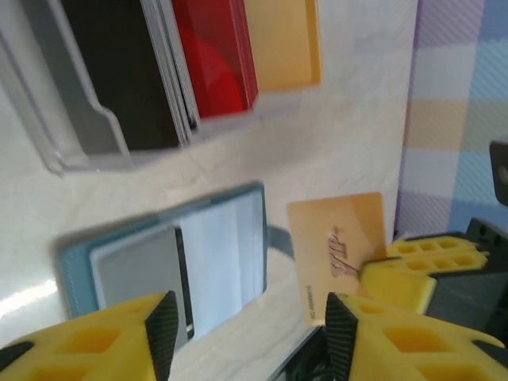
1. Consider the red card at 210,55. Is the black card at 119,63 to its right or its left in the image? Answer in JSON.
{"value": "left"}
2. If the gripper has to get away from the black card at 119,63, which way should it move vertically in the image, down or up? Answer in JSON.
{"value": "down"}
